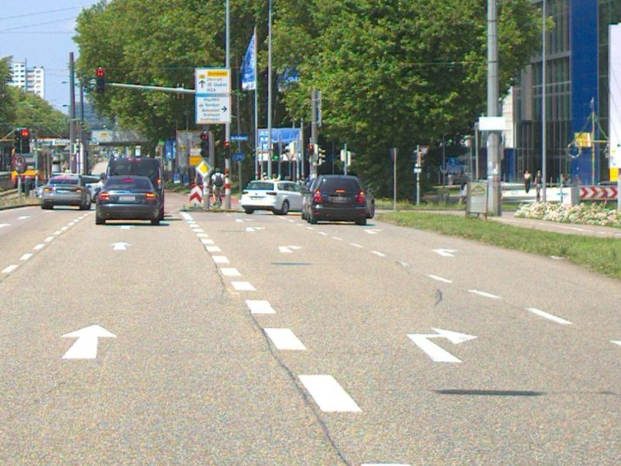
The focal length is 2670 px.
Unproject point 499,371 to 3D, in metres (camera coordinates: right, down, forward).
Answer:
(1.40, 1.02, 19.94)

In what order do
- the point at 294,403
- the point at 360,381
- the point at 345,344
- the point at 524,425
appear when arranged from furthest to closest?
the point at 345,344
the point at 360,381
the point at 294,403
the point at 524,425

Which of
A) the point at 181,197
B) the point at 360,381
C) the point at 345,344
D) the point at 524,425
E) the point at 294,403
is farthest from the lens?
the point at 181,197

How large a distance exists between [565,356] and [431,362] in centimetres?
175

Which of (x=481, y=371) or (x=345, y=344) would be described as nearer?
(x=481, y=371)

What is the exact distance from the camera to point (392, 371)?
19783 mm

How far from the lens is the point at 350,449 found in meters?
14.4

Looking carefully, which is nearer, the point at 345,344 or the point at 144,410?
the point at 144,410

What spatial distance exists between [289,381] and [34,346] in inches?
162

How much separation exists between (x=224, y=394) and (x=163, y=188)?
58.5 metres

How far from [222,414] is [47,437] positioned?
5.43 ft

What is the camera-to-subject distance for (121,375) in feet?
63.4

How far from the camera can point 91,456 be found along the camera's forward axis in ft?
45.6

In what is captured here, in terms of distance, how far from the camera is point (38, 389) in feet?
59.1

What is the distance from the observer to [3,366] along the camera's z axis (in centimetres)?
2014

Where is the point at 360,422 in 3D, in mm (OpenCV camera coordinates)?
(292, 1115, 15889)

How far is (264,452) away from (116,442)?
0.88m

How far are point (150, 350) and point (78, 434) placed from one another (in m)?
6.99

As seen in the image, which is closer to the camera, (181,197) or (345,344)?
(345,344)

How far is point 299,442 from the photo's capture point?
14.7 metres

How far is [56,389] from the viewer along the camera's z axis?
59.0 ft

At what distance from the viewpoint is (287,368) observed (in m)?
20.1

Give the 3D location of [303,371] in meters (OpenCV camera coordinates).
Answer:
(-0.05, 1.01, 19.67)
